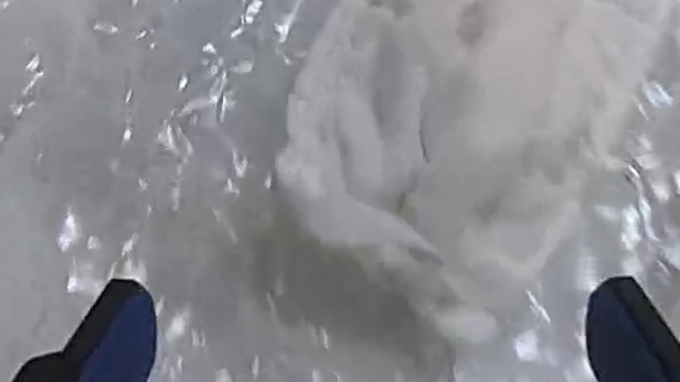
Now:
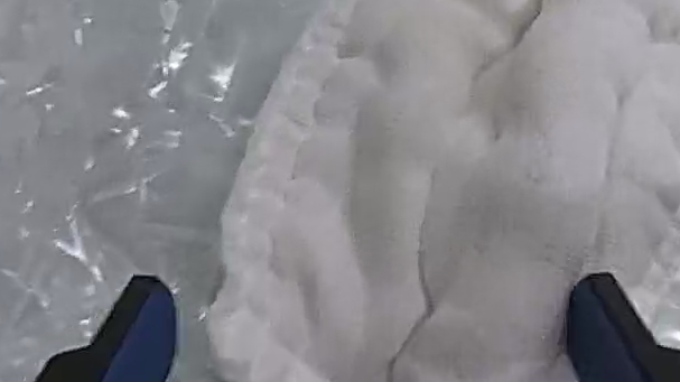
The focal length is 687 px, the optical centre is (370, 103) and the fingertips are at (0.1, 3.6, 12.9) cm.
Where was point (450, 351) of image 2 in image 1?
[440, 188]
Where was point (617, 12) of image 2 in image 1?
out of view
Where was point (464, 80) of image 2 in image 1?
[451, 18]
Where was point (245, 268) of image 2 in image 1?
[302, 133]
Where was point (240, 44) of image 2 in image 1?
[297, 3]
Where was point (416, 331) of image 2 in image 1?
[417, 175]
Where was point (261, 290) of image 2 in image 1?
[312, 148]
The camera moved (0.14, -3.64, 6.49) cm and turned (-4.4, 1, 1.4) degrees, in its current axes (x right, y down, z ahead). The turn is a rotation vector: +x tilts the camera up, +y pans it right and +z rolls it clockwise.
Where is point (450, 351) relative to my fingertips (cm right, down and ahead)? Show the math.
In image 1: (440, 188)
Lens distortion: small
With the camera's turn undone = (440, 188) rotated by (4.4, -1, -1.4) degrees = (429, 133)
Disparity in y = 133 - 351 = -218 px
Pixels from centre = 133 - 103 = 30 px
Depth = (focal length * move down - pixels from centre * move ahead) / disparity = (687 * (-3.64) - 30 * 6.49) / (-218) = (-2500.68 - 194.7) / (-218) = -2695.38 / (-218) = 12.4 cm
Right of the camera: about 1.5 cm
Down from the camera: about 4.7 cm
Offset = (right, down, depth) - fingertips = (1.5, 4.7, 12.4) - (0.1, 3.6, 12.9) = (1.4, 1.1, -0.5) cm
Is that point where the fingertips would close? yes
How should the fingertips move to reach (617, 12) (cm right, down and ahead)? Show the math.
In image 1: out of view, so can't triangulate
Estimated depth: about 13.4 cm
Right of the camera: about 5.1 cm
Down from the camera: about -1.9 cm
Offset = (right, down, depth) - fingertips = (5.1, -1.9, 13.4) - (0.1, 3.6, 12.9) = (5.0, -5.5, 0.5) cm
Is that point where the fingertips would close? no
